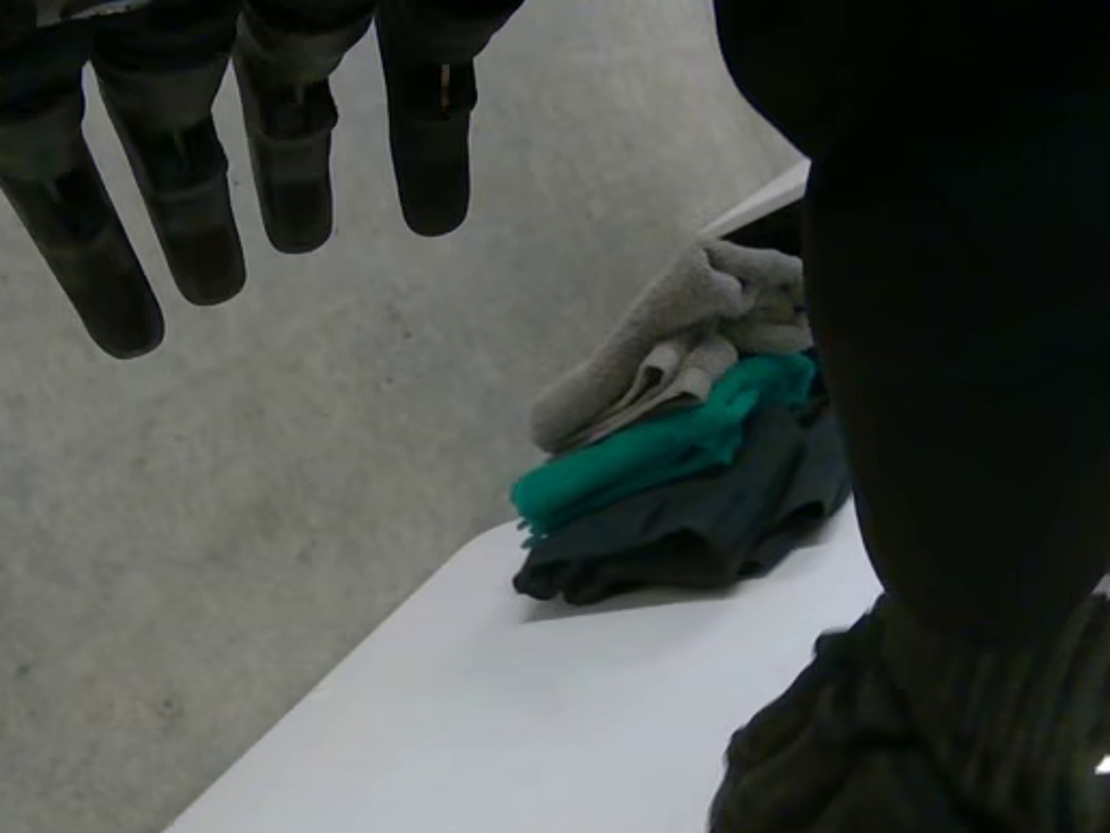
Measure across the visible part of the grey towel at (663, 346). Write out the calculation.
Physical size ≈ 8.4 cm
Endpoints: (640, 297), (691, 402)
Size in pixels = √((691 − 640)² + (402 − 297)²) = 117 px
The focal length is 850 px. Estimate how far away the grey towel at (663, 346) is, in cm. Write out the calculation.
Distance = focal length × physical size / size in pixels = 850 × 8.4 / 117 = 61.0 cm
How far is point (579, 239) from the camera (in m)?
1.36
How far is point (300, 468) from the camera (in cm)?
85.4
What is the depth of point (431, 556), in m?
0.96
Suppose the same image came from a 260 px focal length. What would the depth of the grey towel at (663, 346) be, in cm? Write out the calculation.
Distance = focal length × physical size / size in pixels = 260 × 8.4 / 117 = 18.7 cm
